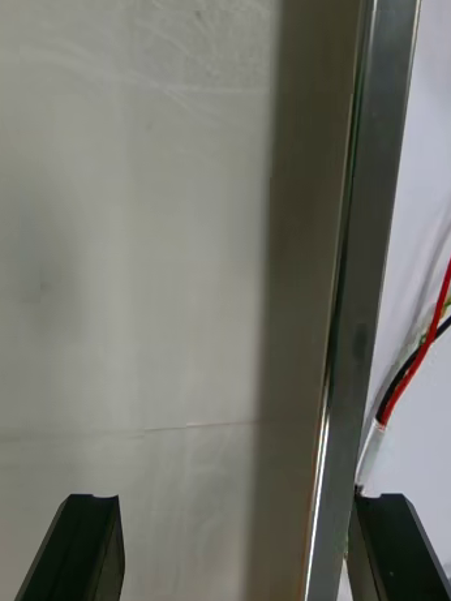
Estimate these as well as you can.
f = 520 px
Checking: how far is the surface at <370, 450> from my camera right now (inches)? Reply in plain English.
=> Its depth is about 6.8in.
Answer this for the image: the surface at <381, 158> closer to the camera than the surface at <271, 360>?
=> Yes
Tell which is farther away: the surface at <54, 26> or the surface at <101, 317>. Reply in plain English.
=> The surface at <101, 317> lies farther out.
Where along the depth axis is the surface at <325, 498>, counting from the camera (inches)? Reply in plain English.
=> Roughly 4.8in from the viewpoint.
